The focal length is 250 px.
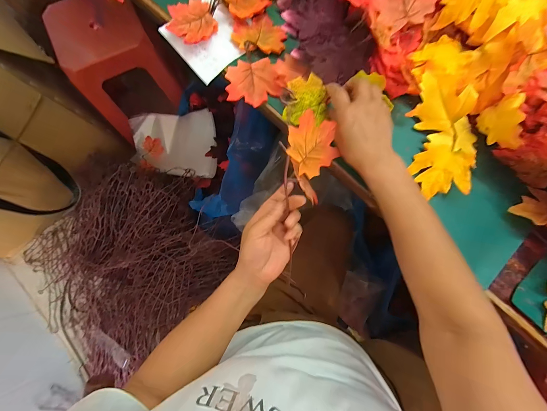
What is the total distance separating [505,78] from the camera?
328 millimetres

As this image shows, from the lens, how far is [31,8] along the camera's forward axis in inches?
34.68

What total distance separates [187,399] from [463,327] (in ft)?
0.94

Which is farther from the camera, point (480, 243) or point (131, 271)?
point (131, 271)

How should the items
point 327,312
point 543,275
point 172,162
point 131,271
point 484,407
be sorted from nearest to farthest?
1. point 484,407
2. point 543,275
3. point 327,312
4. point 131,271
5. point 172,162

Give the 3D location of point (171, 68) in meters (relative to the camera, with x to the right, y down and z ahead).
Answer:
(-0.363, -0.489, 0.866)

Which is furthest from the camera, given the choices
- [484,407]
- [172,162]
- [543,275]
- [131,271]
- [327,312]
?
[172,162]

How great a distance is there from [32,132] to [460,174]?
3.437 feet

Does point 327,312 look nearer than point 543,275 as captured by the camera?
No

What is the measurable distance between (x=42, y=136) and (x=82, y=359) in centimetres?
82.3

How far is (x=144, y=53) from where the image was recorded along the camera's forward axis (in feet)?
2.61

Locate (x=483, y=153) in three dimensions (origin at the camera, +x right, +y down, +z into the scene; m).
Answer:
(0.317, -0.080, 0.370)

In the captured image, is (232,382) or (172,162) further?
(172,162)

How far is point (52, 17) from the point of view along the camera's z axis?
69.6 centimetres

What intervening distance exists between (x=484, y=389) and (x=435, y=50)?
0.43 meters

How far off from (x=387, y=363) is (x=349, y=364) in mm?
254

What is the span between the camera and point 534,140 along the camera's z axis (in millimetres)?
306

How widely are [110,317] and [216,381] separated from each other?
90.9 centimetres

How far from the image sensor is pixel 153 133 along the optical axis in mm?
1013

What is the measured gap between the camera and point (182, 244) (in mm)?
890

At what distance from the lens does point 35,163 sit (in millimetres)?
753

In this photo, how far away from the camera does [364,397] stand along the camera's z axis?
273mm

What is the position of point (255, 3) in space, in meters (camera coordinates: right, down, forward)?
(-0.032, -0.354, 0.424)
